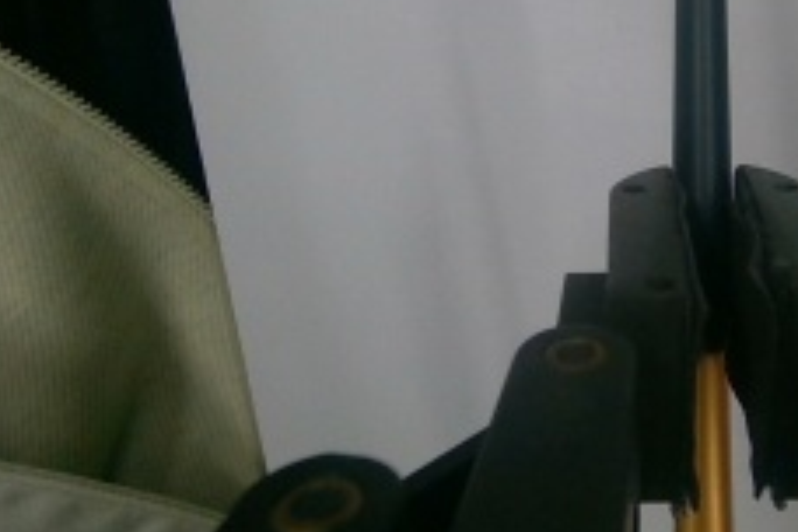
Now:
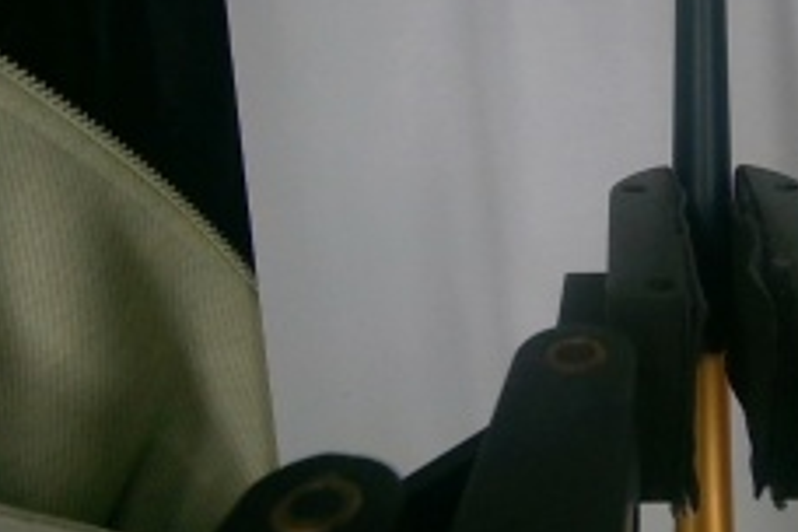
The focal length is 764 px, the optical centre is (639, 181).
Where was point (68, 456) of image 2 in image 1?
[42, 414]
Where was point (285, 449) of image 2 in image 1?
[260, 378]
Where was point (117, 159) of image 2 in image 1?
[61, 105]
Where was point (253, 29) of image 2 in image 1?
out of view
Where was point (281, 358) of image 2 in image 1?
[248, 286]
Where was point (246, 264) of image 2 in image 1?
[209, 209]
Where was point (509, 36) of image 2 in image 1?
out of view
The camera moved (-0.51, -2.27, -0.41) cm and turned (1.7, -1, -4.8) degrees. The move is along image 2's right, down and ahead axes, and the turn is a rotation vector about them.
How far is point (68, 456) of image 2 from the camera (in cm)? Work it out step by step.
In image 1: (42, 414)
Lens distortion: small
With the camera's turn undone = (42, 414) rotated by (-1.7, 1, 4.8) degrees = (40, 385)
Disparity in y = 385 - 456 = -71 px
Pixels from centre = 385 - 181 = 204 px
Depth = (focal length * move down - pixels from centre * move ahead) / disparity = (764 * (-2.27) - 204 * (-0.41)) / (-71) = (-1734.28 - (-83.64)) / (-71) = -1650.64 / (-71) = 23.2 cm
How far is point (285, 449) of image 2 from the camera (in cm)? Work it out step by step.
In image 1: (260, 378)
Lens distortion: small
With the camera's turn undone = (260, 378) rotated by (-1.7, 1, 4.8) degrees = (258, 369)
Disparity in y = 369 - 449 = -80 px
Pixels from centre = 369 - 181 = 188 px
Depth = (focal length * move down - pixels from centre * move ahead) / disparity = (764 * (-2.27) - 188 * (-0.41)) / (-80) = (-1734.28 - (-77.08)) / (-80) = -1657.2 / (-80) = 20.7 cm
